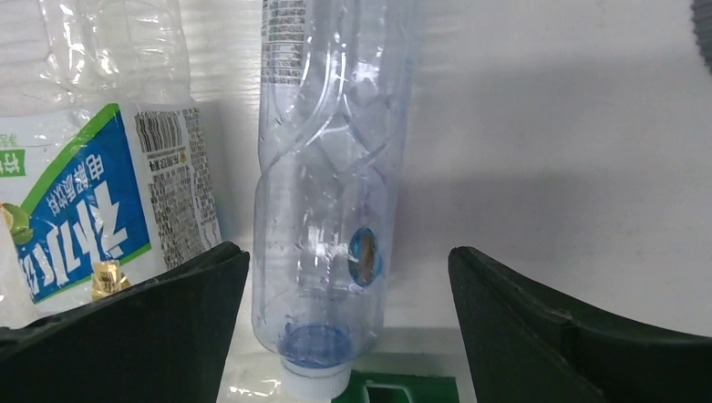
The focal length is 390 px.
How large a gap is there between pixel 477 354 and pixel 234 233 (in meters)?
0.13

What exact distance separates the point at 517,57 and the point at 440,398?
147 millimetres

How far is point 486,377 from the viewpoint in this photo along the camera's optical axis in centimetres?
11.1

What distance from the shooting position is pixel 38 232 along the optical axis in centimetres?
13.2

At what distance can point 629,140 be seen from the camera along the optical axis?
16.8 centimetres

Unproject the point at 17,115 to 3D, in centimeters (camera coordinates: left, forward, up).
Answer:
(10.8, 12.3, 2.8)

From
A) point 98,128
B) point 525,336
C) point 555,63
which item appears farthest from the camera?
point 555,63

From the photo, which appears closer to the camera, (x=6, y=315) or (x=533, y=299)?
(x=533, y=299)

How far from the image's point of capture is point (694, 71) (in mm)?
160

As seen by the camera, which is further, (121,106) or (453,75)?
(453,75)

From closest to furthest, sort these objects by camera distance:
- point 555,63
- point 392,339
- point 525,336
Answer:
point 525,336, point 555,63, point 392,339

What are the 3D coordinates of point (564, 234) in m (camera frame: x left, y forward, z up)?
(-0.096, 0.180, -0.015)

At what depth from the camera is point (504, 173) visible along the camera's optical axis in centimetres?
17.6

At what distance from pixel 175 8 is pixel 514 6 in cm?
14.3

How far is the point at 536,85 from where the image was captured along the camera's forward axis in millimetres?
166

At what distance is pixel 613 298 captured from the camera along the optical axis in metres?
0.19

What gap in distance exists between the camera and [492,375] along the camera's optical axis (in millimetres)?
105

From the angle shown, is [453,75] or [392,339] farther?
[392,339]

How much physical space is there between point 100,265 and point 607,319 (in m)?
0.15

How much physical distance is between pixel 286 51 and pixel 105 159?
68 millimetres

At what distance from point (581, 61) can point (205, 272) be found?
6.50 inches

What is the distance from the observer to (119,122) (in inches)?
4.92

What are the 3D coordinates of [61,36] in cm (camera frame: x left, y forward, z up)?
(9.2, 12.0, 5.2)
